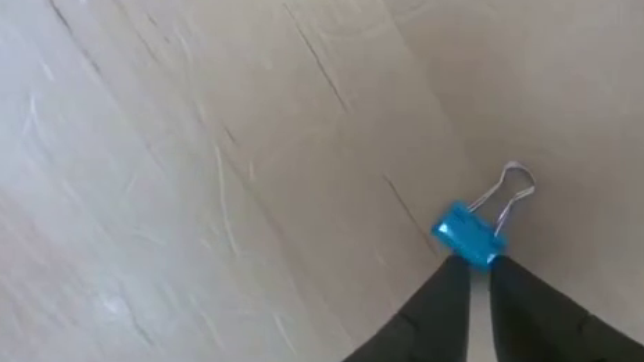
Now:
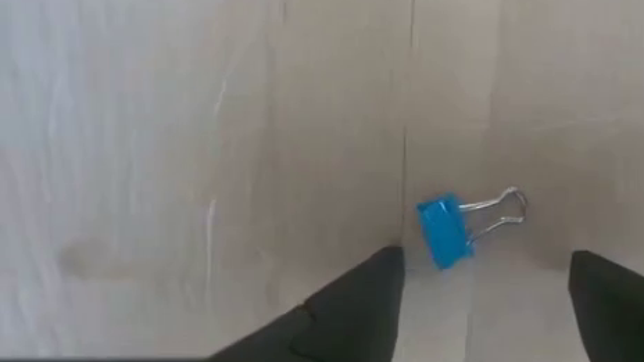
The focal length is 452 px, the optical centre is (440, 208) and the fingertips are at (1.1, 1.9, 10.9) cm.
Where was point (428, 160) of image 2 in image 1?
[418, 186]
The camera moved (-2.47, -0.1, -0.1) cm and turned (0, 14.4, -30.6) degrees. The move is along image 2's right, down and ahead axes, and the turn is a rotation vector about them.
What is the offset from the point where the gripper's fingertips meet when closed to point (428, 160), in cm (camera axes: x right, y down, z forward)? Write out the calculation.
In image 1: (418, 186)
Lens distortion: small
Corrected for the turn = (418, 186) rotated by (0, -14.4, 30.6) degrees = (321, 146)
Shift in x = 321 - 428 = -107 px
Pixels from centre = 321 - 440 = -119 px
Depth = (focal length * move right - pixels from centre * move ahead) / shift = (452 * (-2.47) - (-119) * (-0.1)) / (-107) = (-1116.44 - 11.9) / (-107) = -1128.34 / (-107) = 10.5 cm
Right of the camera = (x - centre x) * depth / focal length = (428 - 440) * 10.5 / 452 = -0.3 cm
Down from the camera = (y - centre y) * depth / focal length = (160 - 208) * 10.5 / 452 = -1.1 cm
From the fingertips = (right, down, depth) - fingertips = (-0.3, -1.1, 10.5) - (1.1, 1.9, 10.9) = (-1.4, -3.0, -0.4) cm
Would the fingertips close on that exact spot? no
